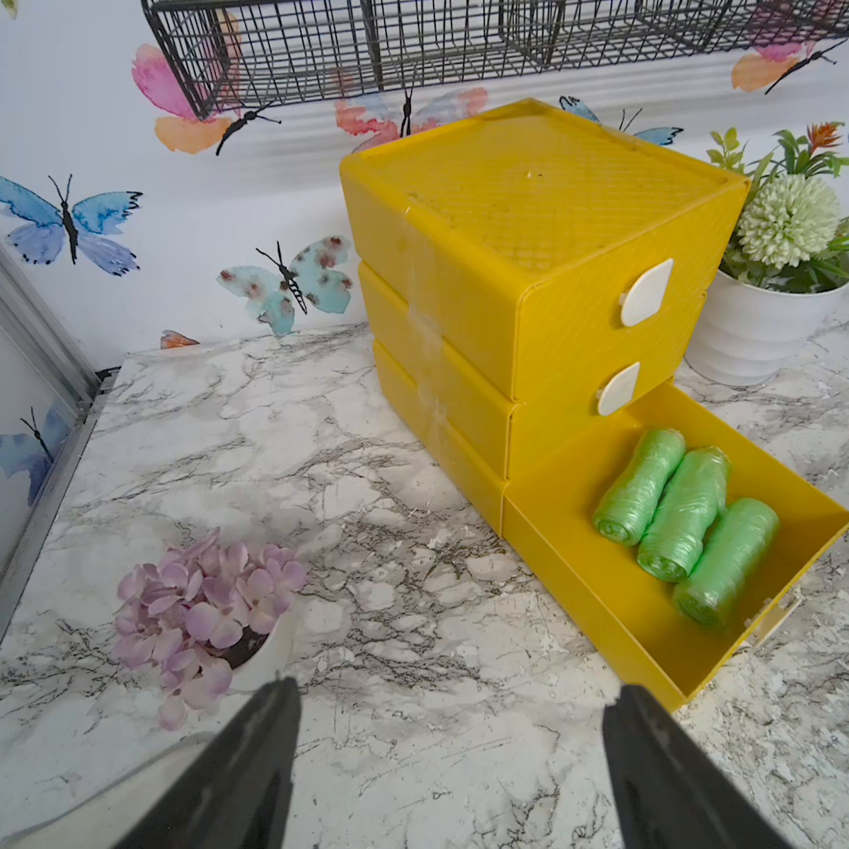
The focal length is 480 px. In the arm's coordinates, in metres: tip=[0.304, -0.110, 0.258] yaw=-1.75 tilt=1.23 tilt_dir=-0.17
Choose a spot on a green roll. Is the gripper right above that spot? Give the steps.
Green roll: at (630, 502)
Spot straight below the gripper: (457, 840)
Gap right in the image ~ 0.138 m
Gap up in the image ~ 0.187 m
Image right, in the arm's axes = (cos(yaw), sin(yaw)) = (cos(-1.75), sin(-1.75)) = (-0.178, -0.984)
Image up, in the arm's axes = (-sin(yaw), cos(yaw)) = (0.984, -0.178)
Move = gap right * image right + gap up * image up = 0.138 * (-0.178, -0.984) + 0.187 * (0.984, -0.178) = (0.159, -0.169) m
Goal = tip + move = (0.304, -0.110) + (0.159, -0.169) = (0.463, -0.279) m
Distance to move = sqrt(0.159**2 + (-0.169)**2) = 0.232 m
Lined up (within 0.02 m)? 0.232 >= 0.02, so no
